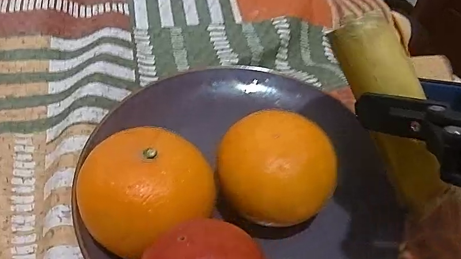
**Question:** Planning a pinch grasp on the round orange near [276, 160]: how wide is it?
**Answer:** Approx. 6.3 centimeters

**Question:** What's the straight distance from the dark purple plate near [343, 256] over to the round orange near [276, 160]?
**Answer:** Approx. 6.7 centimeters

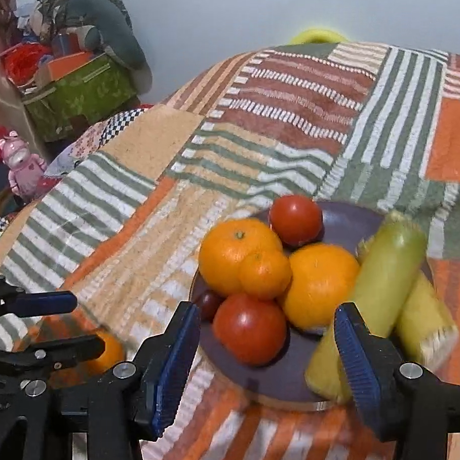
**Question:** Planning a pinch grasp on the small orange near [264, 272]: how wide is it?
**Answer:** Approx. 3.3 centimeters

**Question:** What's the straight distance from the small orange near [264, 272] over to the red tomato near [295, 217]?
**Answer:** Approx. 8.0 centimeters

